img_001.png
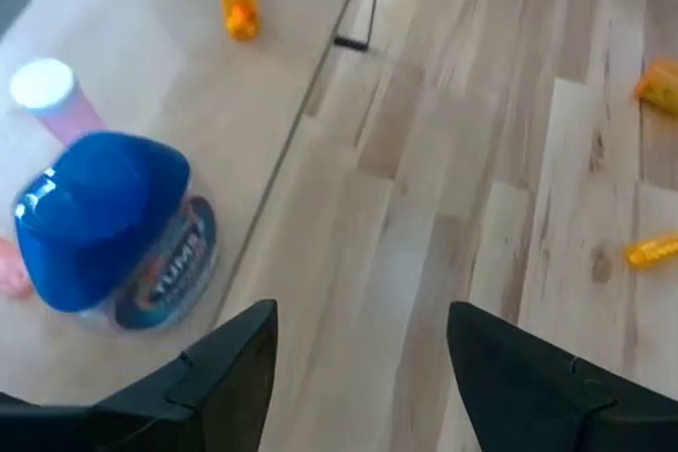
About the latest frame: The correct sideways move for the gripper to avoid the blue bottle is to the right.
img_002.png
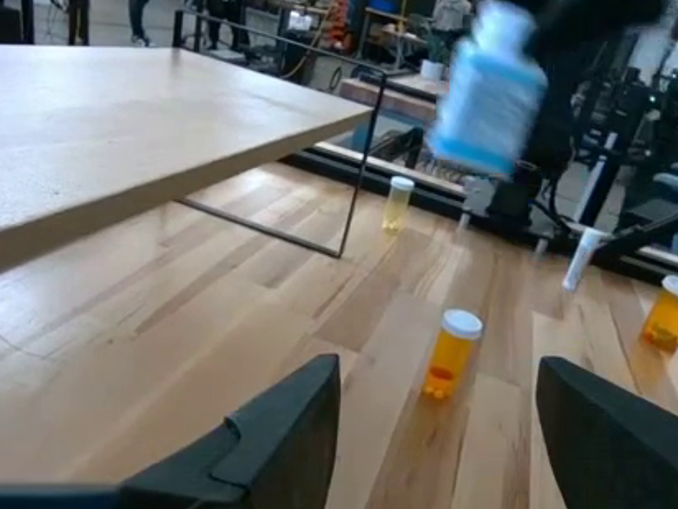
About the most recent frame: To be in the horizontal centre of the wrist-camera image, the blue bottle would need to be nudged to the left.
